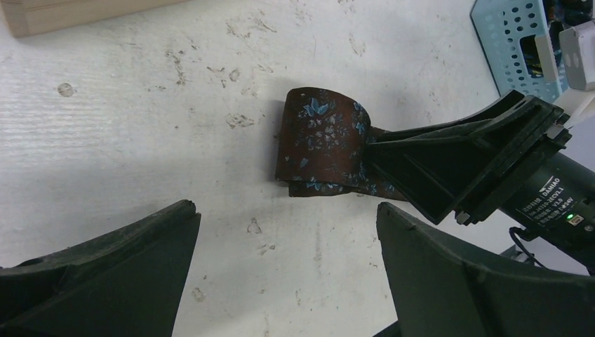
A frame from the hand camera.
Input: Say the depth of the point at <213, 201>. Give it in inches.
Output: around 8.3 inches
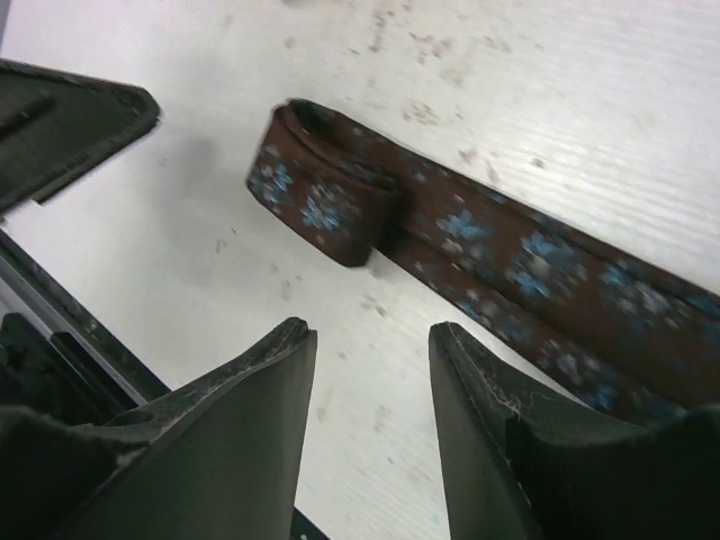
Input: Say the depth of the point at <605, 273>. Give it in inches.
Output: around 7.2 inches
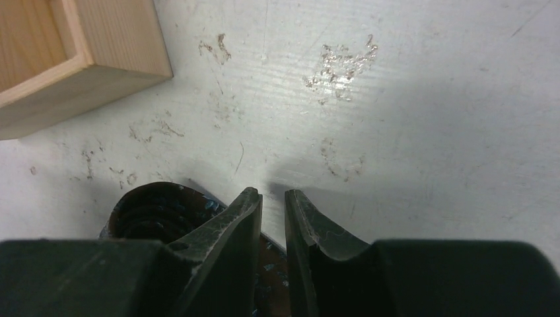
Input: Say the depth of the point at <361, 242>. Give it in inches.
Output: around 3.2 inches
